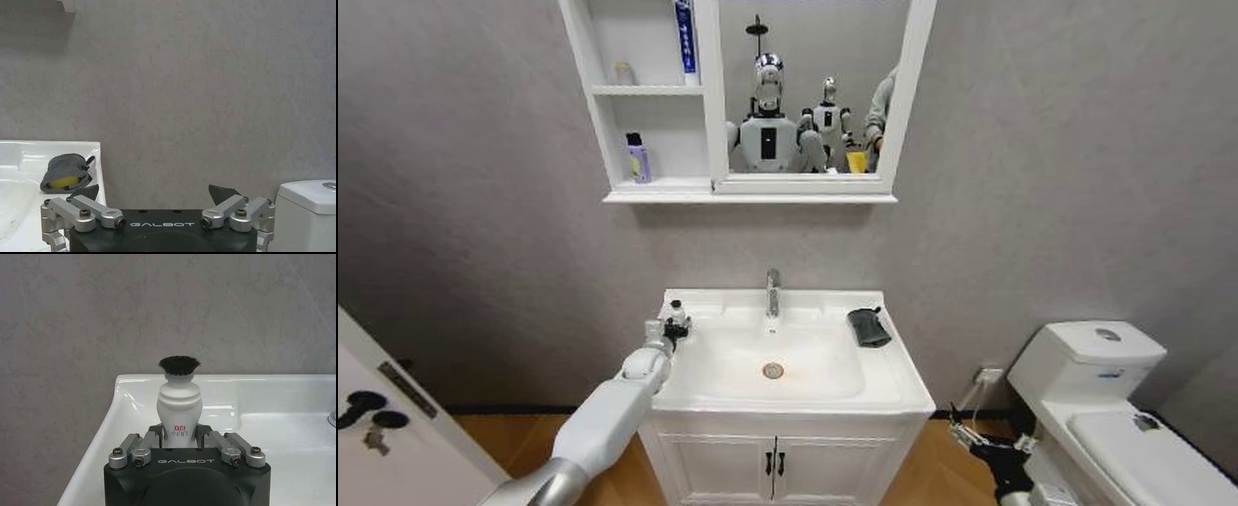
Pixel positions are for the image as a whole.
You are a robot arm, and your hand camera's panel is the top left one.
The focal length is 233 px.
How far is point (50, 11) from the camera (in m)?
0.628
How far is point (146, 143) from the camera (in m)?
0.760
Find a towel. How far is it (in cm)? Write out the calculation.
Location: (63, 173)
Opposite edges: (46, 171), (92, 177)
Size in the image = sqrt((92 - 46)^2 + (177 - 171)^2) = 46 px
True size ≈ 10.2 cm
Depth = focal length * true size / size in the image = 233 * 10.2 / 46 = 51.7 cm
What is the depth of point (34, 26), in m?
0.626
